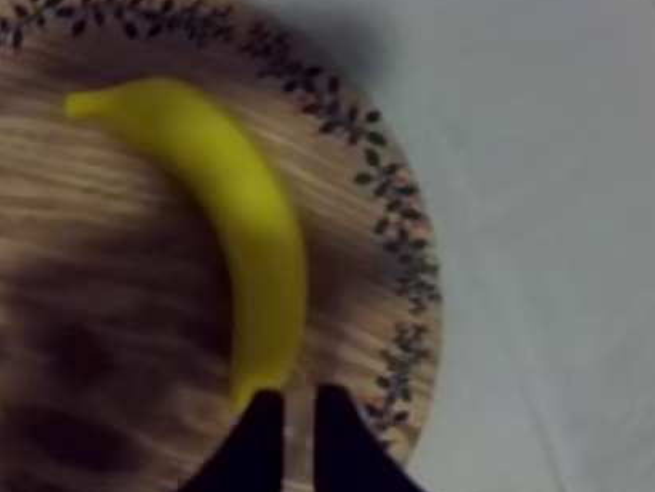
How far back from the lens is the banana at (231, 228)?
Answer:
Roughly 23.0 cm
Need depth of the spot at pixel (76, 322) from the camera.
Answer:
Roughly 24.1 cm
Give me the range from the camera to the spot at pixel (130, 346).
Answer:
Roughly 24.8 cm
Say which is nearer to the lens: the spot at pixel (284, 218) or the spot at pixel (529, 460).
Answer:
The spot at pixel (284, 218)
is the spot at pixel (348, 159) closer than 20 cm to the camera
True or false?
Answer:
False
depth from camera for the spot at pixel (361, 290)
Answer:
Roughly 26.9 cm
